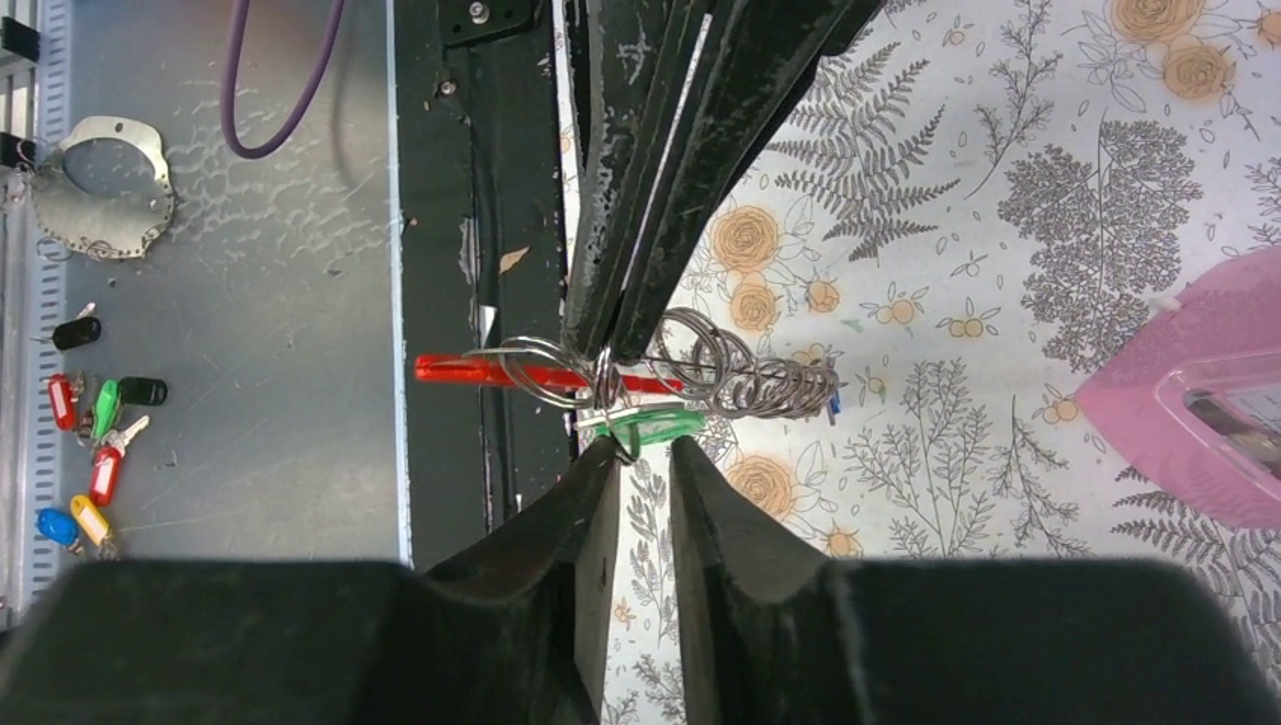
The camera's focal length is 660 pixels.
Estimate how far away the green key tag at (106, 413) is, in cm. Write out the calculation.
Real size ≈ 4.4 cm
Edge pixels: (104, 433), (110, 379)
Size in pixels = √((110 - 104)² + (433 - 379)²) = 54 px
Distance = focal length × real size / size in pixels = 660 × 4.4 / 54 = 53.8 cm
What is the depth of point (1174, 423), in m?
0.266
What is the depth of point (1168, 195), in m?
0.326
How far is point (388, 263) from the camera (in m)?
0.458
